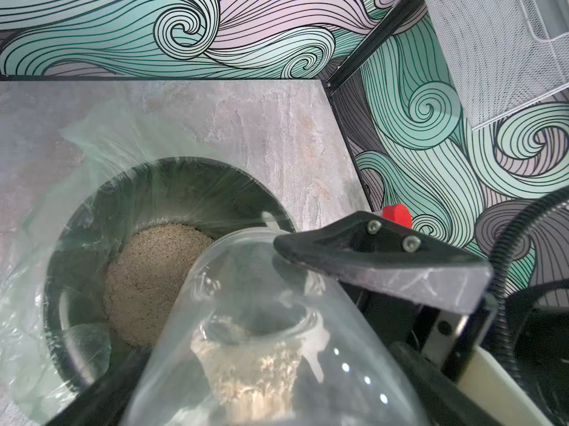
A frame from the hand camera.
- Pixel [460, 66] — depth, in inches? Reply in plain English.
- Pixel [460, 66] is at a depth of 19.0 in.
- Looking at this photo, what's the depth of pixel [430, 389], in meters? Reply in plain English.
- The range from the camera to pixel [430, 389] is 0.072 m.
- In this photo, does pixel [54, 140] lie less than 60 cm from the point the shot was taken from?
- Yes
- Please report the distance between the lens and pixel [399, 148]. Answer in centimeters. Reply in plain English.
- The depth of pixel [399, 148] is 68.3 cm.
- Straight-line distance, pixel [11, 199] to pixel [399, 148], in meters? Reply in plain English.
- A string stretched from pixel [11, 199] to pixel [399, 148] would measure 0.802 m.
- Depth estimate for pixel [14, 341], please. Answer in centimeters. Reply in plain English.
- Pixel [14, 341] sits 13.1 cm from the camera.
